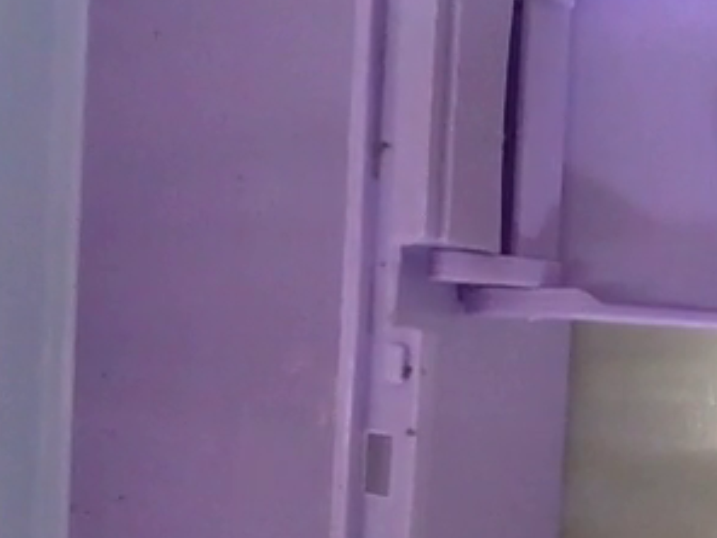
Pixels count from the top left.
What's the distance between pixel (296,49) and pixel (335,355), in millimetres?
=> 65 mm.
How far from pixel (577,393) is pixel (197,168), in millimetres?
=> 102 mm.
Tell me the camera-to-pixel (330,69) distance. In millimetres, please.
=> 200 mm.
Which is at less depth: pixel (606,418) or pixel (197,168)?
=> Pixel (606,418).
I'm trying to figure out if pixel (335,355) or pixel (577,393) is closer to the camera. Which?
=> Pixel (577,393).
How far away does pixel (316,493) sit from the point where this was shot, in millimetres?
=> 195 mm.
